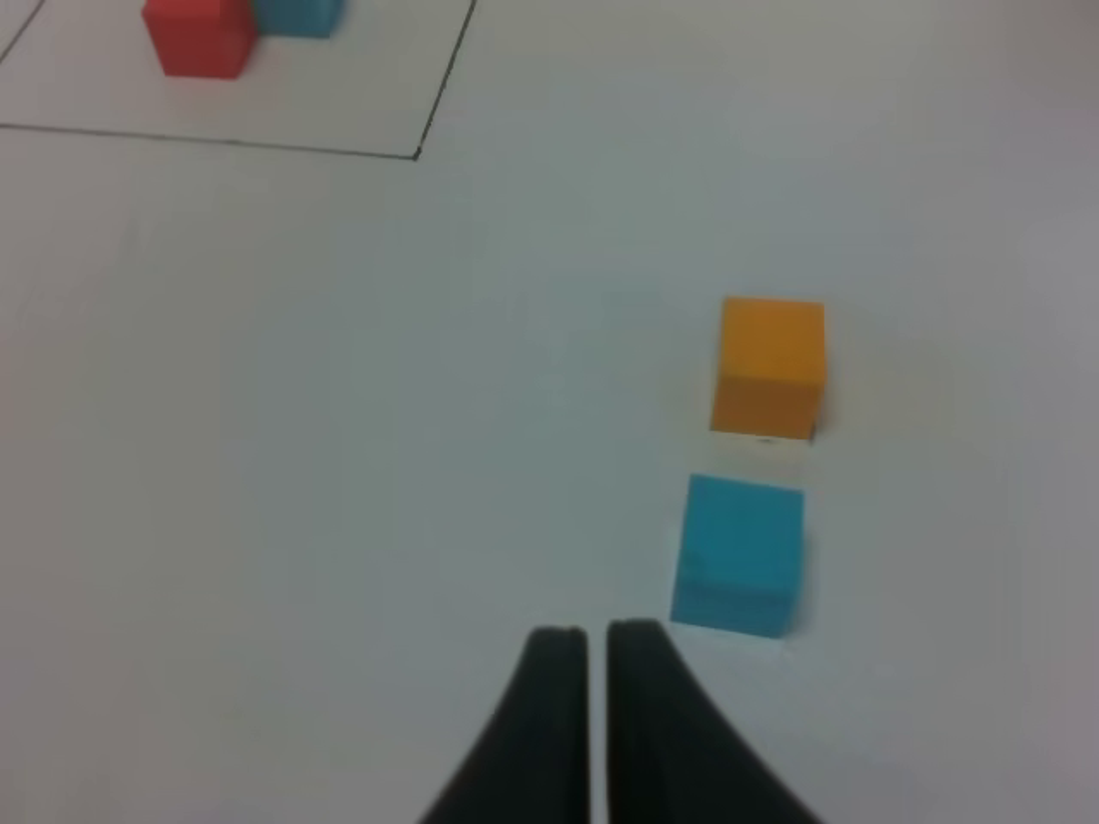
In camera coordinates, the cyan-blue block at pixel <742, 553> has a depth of 13.9 in.
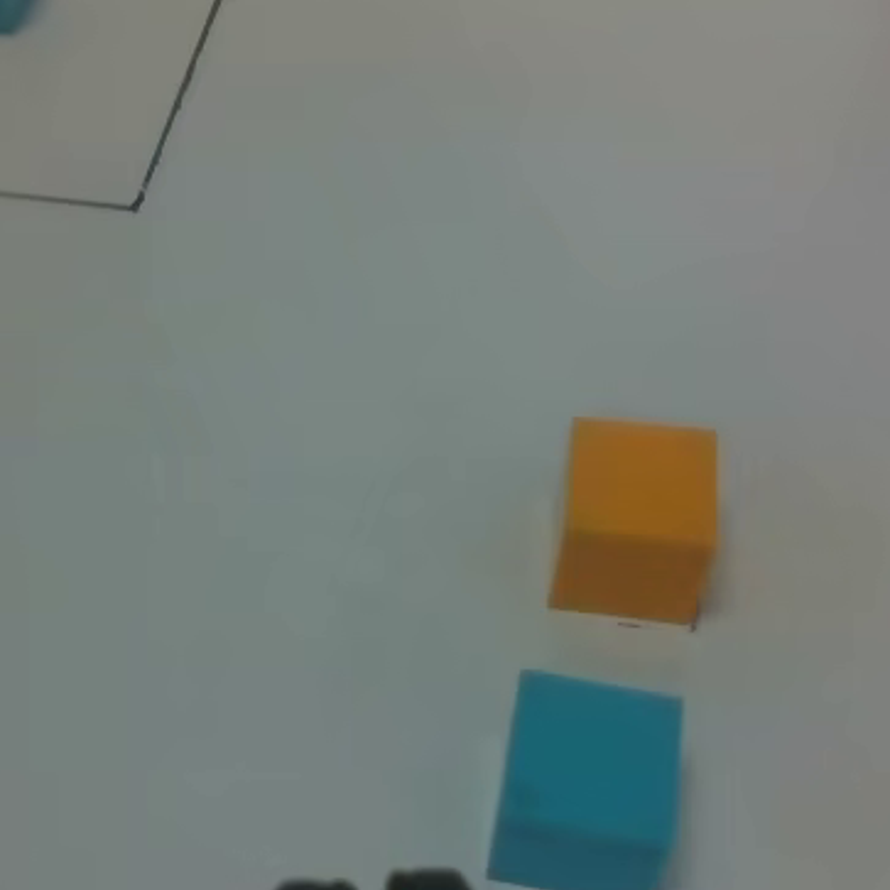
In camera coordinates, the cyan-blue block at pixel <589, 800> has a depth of 13.8 in.
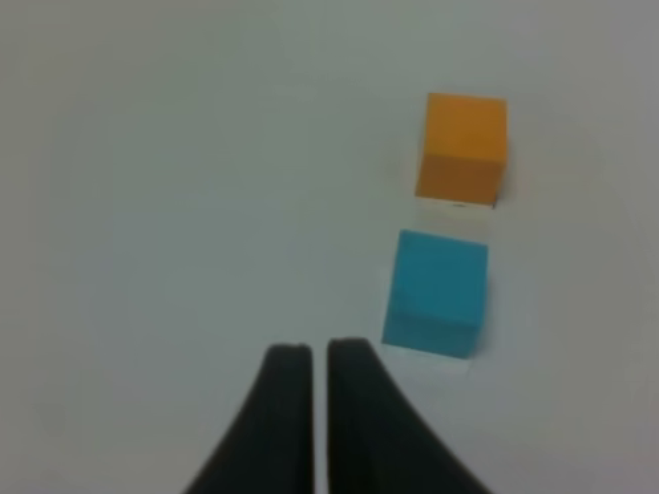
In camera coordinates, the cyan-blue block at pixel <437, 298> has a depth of 13.8 in.
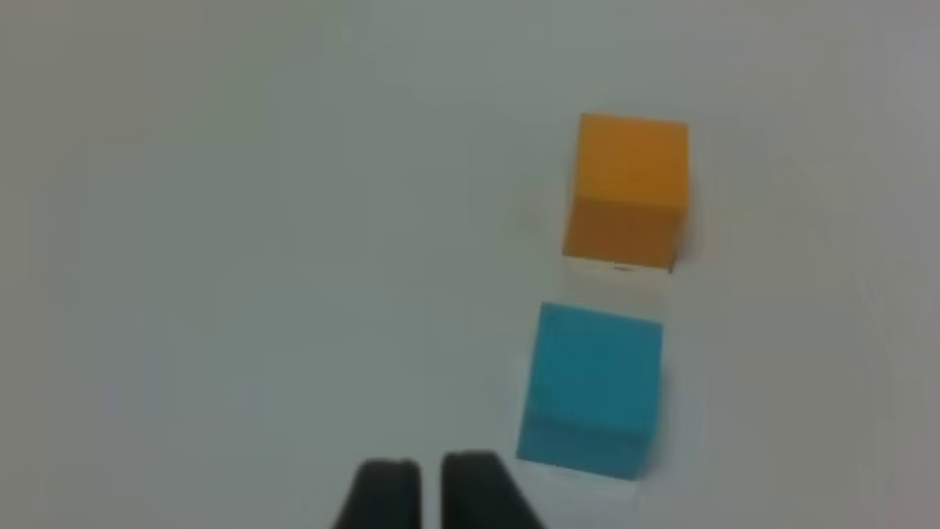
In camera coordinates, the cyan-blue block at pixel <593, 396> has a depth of 13.8 in.
